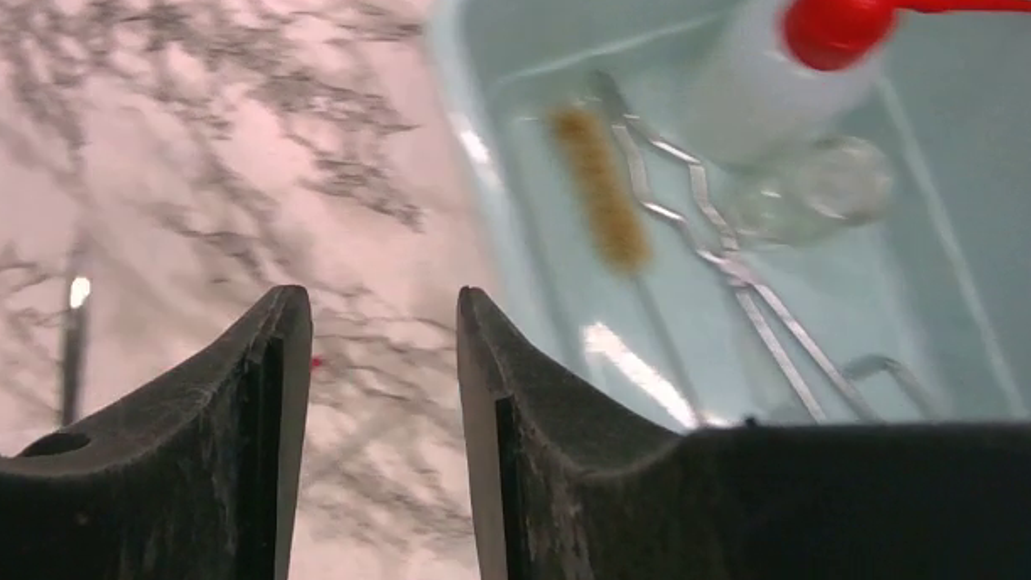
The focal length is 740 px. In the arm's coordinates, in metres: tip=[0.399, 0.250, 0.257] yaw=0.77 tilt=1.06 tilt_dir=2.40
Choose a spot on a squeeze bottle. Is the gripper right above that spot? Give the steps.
Squeeze bottle: at (793, 64)
Where the gripper would land: (454, 325)
Gap right in the picture ≈ 0.136 m
Gap up in the picture ≈ 0.091 m
Picture right, in the arm's axes = (cos(yaw), sin(yaw)) = (cos(0.77), sin(0.77)) = (0.718, 0.696)
Picture up, in the arm's axes = (-sin(yaw), cos(yaw)) = (-0.696, 0.718)
Move = gap right × picture right + gap up × picture up = 0.136 × (0.718, 0.696) + 0.091 × (-0.696, 0.718) = (0.034, 0.160) m
Target = tip + move = (0.399, 0.250) + (0.034, 0.160) = (0.433, 0.410) m
Distance to move = √(0.034² + 0.160²) = 0.164 m
Lined up (within 0.02 m)? 0.164 ≥ 0.02, so no
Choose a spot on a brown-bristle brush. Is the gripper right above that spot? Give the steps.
Brown-bristle brush: at (579, 128)
Where the gripper would land: (454, 325)
Gap right in the picture ≈ 0.068 m
Gap up in the picture ≈ 0.099 m
Picture right, in the arm's axes = (cos(yaw), sin(yaw)) = (cos(0.77), sin(0.77)) = (0.718, 0.696)
Picture up, in the arm's axes = (-sin(yaw), cos(yaw)) = (-0.696, 0.718)
Move = gap right × picture right + gap up × picture up = 0.068 × (0.718, 0.696) + 0.099 × (-0.696, 0.718) = (-0.020, 0.118) m
Target = tip + move = (0.399, 0.250) + (-0.020, 0.118) = (0.379, 0.368) m
Distance to move = √((-0.020)² + 0.118²) = 0.120 m
Lined up (within 0.02 m)? 0.120 ≥ 0.02, so no
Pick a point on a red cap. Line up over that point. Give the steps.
Red cap: at (837, 19)
Where the gripper would land: (454, 325)
Gap right in the picture ≈ 0.140 m
Gap up in the picture ≈ 0.096 m
Picture right, in the arm's axes = (cos(yaw), sin(yaw)) = (cos(0.77), sin(0.77)) = (0.718, 0.696)
Picture up, in the arm's axes = (-sin(yaw), cos(yaw)) = (-0.696, 0.718)
Move = gap right × picture right + gap up × picture up = 0.140 × (0.718, 0.696) + 0.096 × (-0.696, 0.718) = (0.034, 0.166) m
Target = tip + move = (0.399, 0.250) + (0.034, 0.166) = (0.433, 0.416) m
Distance to move = √(0.034² + 0.166²) = 0.169 m
Already lined up (within 0.02 m)? 0.169 ≥ 0.02, so no
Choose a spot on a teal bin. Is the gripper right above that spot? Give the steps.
Teal bin: at (967, 289)
Where the gripper would land: (454, 325)
Gap right in the picture ≈ 0.228 m
Gap up in the picture ≈ 0.011 m
Picture right, in the arm's axes = (cos(yaw), sin(yaw)) = (cos(0.77), sin(0.77)) = (0.718, 0.696)
Picture up, in the arm's axes = (-sin(yaw), cos(yaw)) = (-0.696, 0.718)
Move = gap right × picture right + gap up × picture up = 0.228 × (0.718, 0.696) + 0.011 × (-0.696, 0.718) = (0.156, 0.167) m
Target = tip + move = (0.399, 0.250) + (0.156, 0.167) = (0.555, 0.417) m
Distance to move = √(0.156² + 0.167²) = 0.229 m
Lined up (within 0.02 m)? 0.229 ≥ 0.02, so no
